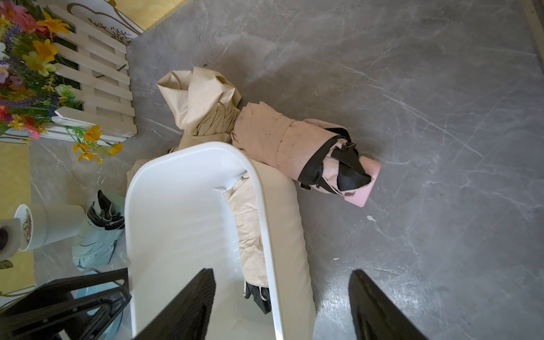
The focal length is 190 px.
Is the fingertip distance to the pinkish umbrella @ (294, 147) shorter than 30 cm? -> yes
